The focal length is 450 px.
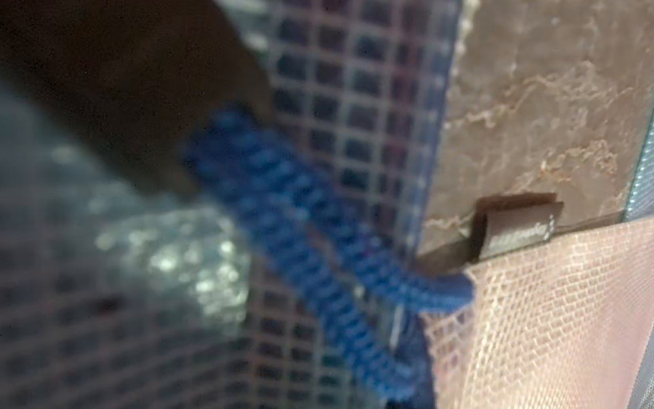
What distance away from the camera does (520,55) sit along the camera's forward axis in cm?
7.2

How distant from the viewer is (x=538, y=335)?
0.113 metres

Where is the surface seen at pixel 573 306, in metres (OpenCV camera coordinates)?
(0.077, 0.030, 0.126)

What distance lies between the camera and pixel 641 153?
0.421ft

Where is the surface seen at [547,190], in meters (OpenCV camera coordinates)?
(0.051, -0.003, 0.095)

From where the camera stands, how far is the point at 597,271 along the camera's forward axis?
0.131 meters

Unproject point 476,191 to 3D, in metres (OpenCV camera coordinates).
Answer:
(0.027, -0.002, 0.077)

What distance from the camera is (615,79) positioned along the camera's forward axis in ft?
0.324

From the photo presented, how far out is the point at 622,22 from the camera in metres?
0.091

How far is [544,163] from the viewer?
9.0 cm

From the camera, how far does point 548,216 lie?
0.097 metres

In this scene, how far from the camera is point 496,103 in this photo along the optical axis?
0.237 ft
